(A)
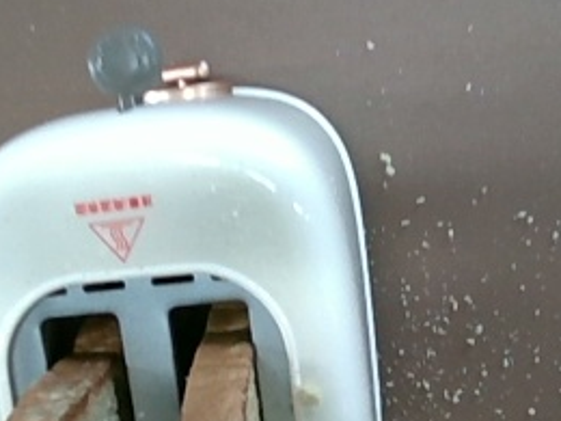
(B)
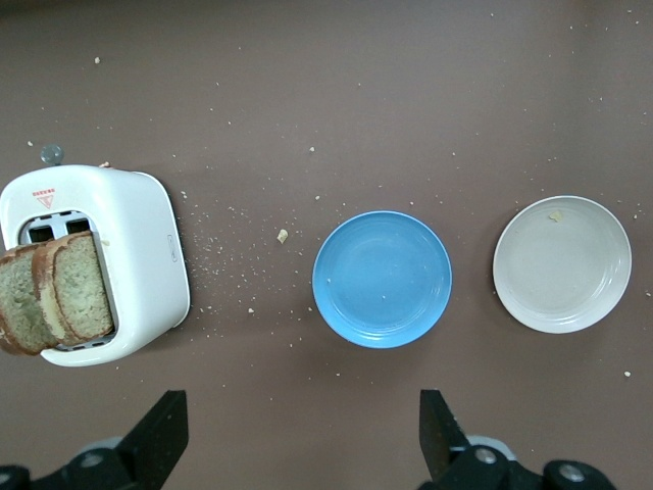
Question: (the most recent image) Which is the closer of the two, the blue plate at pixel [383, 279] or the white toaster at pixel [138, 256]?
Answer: white toaster

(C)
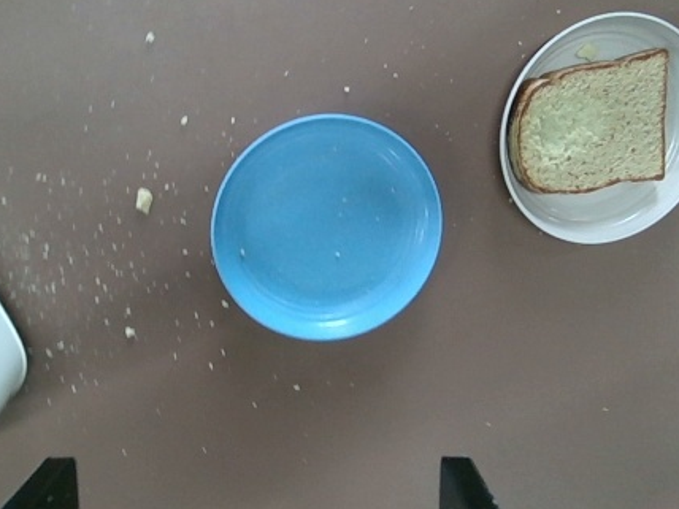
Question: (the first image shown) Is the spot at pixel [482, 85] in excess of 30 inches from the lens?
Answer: no

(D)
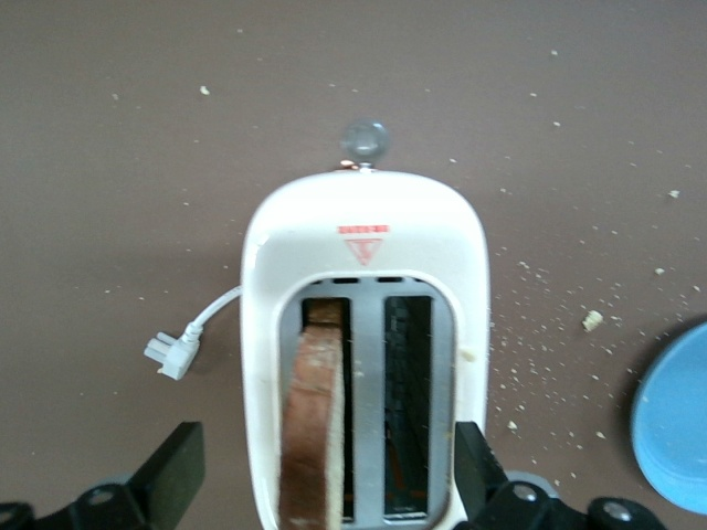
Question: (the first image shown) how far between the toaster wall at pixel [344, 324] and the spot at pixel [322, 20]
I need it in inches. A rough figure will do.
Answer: 7

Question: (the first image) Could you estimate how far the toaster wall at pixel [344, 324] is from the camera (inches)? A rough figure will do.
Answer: 10

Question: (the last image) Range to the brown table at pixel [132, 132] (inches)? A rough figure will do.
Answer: 14

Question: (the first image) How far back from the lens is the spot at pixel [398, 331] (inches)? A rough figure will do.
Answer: 16

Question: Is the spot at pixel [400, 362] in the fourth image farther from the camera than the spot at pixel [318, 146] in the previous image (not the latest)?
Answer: no

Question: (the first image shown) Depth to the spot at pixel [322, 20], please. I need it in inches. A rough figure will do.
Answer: 16

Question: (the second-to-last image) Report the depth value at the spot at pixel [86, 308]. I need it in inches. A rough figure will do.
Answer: 21

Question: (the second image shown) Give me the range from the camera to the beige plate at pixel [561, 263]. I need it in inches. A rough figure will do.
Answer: 23

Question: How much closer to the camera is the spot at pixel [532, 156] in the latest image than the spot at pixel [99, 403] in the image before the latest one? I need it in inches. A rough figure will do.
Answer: 8

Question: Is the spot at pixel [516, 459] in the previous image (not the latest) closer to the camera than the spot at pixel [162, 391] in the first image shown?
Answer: no

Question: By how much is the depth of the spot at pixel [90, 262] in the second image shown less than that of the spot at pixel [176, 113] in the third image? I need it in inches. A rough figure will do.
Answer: 3

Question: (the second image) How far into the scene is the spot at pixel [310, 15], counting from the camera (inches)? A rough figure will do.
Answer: 22

